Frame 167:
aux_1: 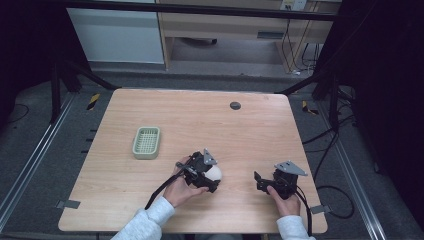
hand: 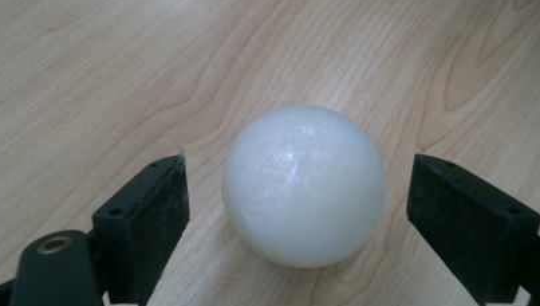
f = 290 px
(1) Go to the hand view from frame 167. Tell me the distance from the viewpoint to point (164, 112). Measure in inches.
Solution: 6.4 inches
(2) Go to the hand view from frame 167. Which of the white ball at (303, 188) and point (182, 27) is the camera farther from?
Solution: Point (182, 27)
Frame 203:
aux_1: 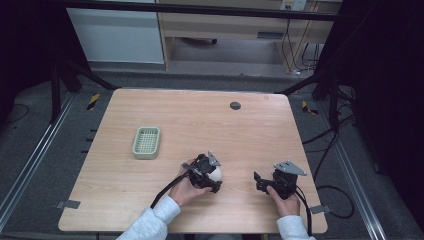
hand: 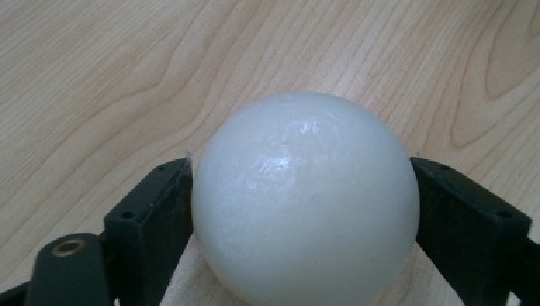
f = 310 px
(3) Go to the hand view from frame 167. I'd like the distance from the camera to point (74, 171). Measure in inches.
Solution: 6.0 inches
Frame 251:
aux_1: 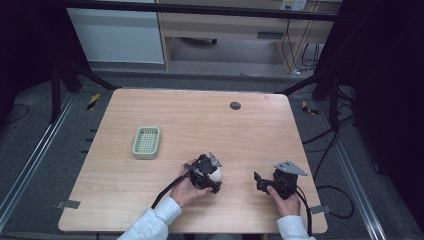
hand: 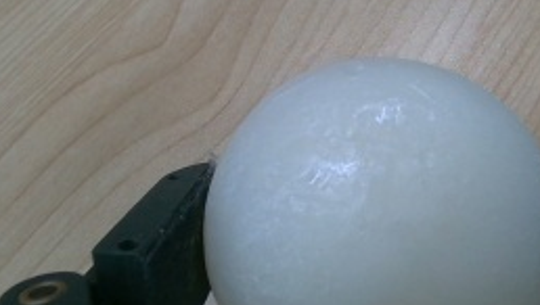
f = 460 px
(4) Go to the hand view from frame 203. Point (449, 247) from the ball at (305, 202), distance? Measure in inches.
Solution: 1.6 inches
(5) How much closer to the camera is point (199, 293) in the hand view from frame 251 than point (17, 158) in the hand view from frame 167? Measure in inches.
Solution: 2.7 inches
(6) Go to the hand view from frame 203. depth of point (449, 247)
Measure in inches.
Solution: 3.0 inches
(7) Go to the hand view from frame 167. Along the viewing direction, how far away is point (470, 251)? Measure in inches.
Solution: 2.8 inches
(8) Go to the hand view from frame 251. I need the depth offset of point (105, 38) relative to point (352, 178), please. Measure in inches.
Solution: 3.0 inches
